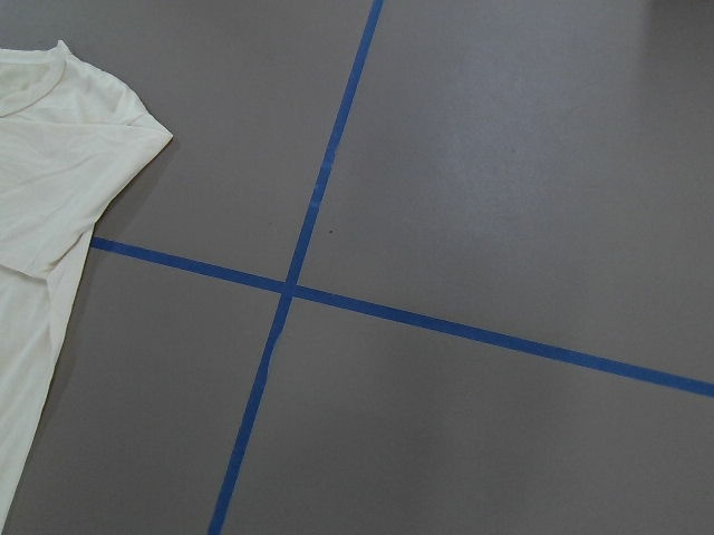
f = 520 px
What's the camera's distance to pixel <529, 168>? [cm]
The camera is 44.3 cm from pixel <529, 168>.
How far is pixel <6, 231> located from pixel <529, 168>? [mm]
It's about 465 mm.
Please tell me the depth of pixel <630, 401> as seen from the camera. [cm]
Pixel <630, 401> sits about 38.6 cm away.
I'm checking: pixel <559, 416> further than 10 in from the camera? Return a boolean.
True
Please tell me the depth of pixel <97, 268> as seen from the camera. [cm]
44.7 cm or so.
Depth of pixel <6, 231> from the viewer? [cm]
It's 46.0 cm away.
